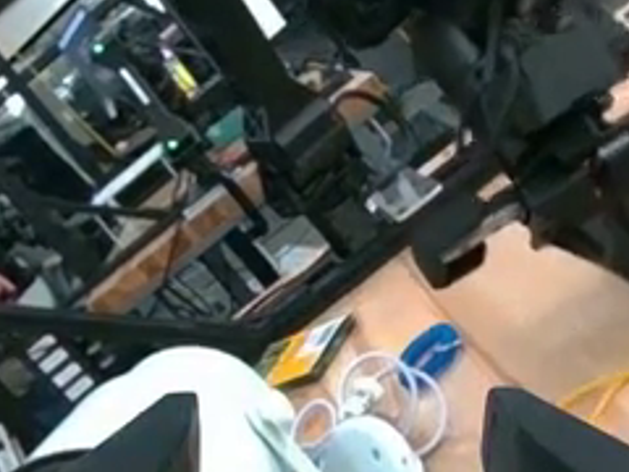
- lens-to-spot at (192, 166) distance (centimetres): 203.4
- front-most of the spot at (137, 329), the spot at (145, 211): spot at (137, 329)
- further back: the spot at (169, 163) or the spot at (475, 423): spot at (169, 163)
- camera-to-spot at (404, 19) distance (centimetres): 49.2
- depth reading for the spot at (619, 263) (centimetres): 43.6
